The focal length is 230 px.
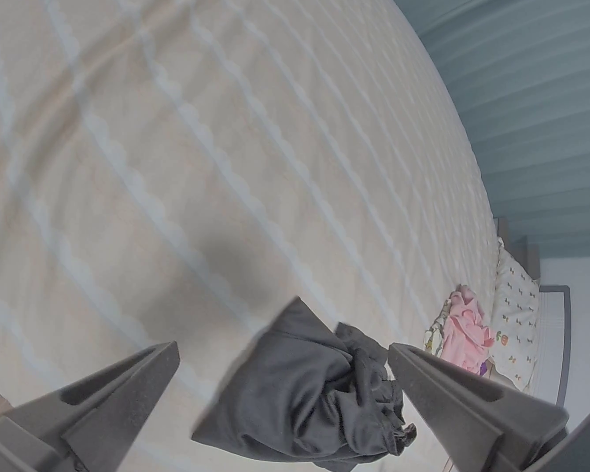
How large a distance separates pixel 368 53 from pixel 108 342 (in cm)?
62.9

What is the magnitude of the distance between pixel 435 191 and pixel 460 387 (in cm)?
55.7

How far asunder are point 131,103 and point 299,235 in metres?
0.210

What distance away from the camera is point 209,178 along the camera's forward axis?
0.196 metres

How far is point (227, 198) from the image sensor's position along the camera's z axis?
0.672ft

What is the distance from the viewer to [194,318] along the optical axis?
0.177 meters

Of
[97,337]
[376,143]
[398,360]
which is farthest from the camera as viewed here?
[376,143]

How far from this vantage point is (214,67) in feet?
0.660

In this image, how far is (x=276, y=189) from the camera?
238 millimetres

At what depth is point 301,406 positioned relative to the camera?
183 mm

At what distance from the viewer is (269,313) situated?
0.220m

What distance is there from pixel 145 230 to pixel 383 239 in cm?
31.5

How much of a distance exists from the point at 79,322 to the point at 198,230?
12.3 centimetres

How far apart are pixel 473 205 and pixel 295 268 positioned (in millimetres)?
860

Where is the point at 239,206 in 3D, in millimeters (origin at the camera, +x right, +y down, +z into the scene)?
(-53, -28, 212)

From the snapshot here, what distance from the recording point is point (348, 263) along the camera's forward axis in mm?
294

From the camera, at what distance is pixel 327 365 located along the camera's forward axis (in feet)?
0.673

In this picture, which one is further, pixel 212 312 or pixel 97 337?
pixel 212 312

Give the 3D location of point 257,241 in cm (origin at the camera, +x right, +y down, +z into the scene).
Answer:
(-3.6, 0.6, 22.0)

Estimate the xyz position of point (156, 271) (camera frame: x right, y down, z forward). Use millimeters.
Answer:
(-110, 29, 163)

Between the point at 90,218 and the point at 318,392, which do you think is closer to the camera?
the point at 90,218

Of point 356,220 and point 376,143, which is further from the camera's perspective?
point 376,143

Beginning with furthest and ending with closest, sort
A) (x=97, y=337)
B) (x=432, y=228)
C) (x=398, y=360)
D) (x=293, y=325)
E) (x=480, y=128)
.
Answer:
(x=480, y=128), (x=432, y=228), (x=293, y=325), (x=97, y=337), (x=398, y=360)
